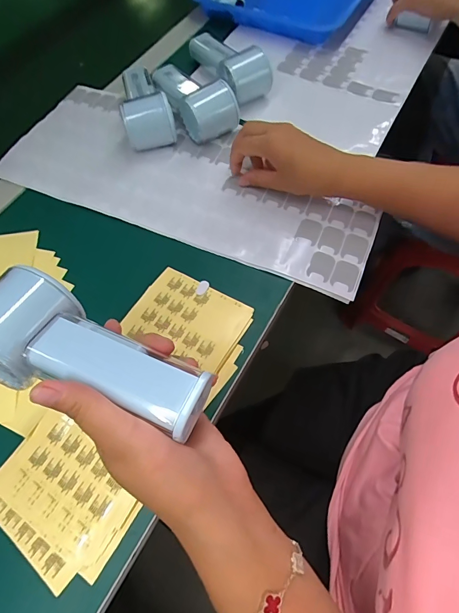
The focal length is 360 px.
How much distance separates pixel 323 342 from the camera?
1.118 meters

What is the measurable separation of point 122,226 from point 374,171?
27.9cm

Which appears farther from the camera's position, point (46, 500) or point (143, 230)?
point (143, 230)

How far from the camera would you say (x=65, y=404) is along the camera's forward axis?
0.184 meters

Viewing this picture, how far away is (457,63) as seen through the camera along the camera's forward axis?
75.5 centimetres

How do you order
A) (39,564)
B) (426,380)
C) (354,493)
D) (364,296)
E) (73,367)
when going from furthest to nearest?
(364,296) → (354,493) → (39,564) → (426,380) → (73,367)

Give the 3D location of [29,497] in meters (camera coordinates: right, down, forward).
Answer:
(-0.163, 0.155, 0.296)

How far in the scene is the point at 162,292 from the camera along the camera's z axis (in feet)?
1.221

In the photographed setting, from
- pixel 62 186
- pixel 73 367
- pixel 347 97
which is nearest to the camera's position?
pixel 73 367

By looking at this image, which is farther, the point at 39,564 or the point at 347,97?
the point at 347,97

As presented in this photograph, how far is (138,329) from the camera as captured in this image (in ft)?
1.155

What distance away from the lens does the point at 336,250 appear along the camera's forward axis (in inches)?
15.34

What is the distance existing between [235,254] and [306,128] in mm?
339

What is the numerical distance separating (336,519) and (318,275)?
251mm

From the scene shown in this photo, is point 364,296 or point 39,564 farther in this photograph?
point 364,296

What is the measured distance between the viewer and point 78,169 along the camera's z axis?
46.3 centimetres

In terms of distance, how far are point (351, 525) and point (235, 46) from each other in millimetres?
731

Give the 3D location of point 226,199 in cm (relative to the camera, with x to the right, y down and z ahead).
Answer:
(-0.3, -12.7, 42.9)

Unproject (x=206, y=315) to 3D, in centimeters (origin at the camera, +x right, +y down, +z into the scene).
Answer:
(-2.3, 0.9, 35.9)

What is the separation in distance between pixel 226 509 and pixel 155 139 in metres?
0.414

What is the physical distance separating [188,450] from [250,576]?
0.067 m

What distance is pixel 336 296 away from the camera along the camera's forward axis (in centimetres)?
37.3

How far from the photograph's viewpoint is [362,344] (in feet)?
3.575
